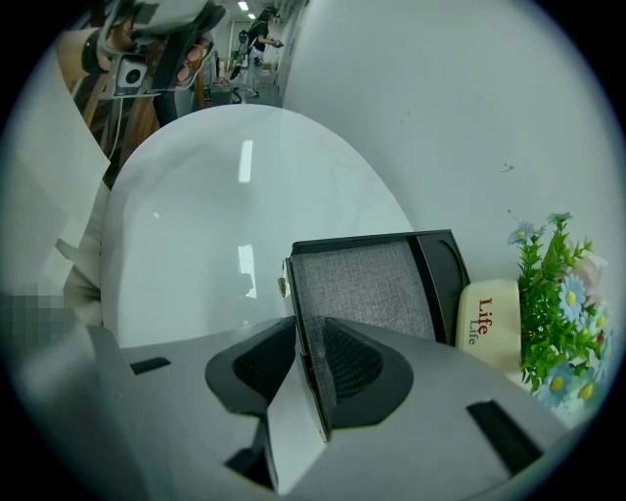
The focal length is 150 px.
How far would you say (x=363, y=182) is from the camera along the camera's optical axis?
0.970 feet

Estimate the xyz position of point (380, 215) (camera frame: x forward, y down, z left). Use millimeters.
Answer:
(271, -63, -131)

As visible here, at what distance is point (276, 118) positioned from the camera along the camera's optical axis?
308 mm

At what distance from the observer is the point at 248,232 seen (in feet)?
0.61

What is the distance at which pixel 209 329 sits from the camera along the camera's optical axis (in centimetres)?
13.3

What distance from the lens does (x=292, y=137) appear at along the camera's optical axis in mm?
292

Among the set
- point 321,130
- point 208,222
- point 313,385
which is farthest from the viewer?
point 321,130

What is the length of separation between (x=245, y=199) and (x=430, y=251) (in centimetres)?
26.6

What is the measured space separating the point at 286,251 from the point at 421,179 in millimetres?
320

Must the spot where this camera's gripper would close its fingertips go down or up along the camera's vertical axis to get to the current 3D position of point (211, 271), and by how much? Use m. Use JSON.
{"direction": "up", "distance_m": 0.024}

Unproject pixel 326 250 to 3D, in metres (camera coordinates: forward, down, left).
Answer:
(0.129, 0.003, -0.012)

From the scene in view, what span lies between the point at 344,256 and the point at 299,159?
23.6 cm

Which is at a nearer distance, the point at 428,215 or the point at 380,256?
the point at 380,256

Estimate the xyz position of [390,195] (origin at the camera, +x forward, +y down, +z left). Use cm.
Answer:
(31.1, -12.3, -18.1)

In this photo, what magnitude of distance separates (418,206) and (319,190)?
22.5cm

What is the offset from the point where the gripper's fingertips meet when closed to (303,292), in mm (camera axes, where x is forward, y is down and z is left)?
(11, -17, 1)

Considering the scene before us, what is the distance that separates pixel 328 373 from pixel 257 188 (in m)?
0.25

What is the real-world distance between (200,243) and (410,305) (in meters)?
0.26

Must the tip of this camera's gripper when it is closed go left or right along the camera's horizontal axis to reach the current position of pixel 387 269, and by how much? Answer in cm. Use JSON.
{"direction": "right", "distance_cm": 8.4}

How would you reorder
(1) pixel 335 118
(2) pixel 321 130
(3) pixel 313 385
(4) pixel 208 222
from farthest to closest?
(1) pixel 335 118 → (2) pixel 321 130 → (4) pixel 208 222 → (3) pixel 313 385

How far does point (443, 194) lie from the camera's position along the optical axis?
0.730 feet

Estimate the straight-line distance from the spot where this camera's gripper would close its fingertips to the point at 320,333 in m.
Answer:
0.02

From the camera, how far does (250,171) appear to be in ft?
0.74

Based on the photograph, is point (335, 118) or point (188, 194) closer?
point (188, 194)

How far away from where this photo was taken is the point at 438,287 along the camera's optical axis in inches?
5.57

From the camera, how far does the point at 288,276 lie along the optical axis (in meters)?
0.13
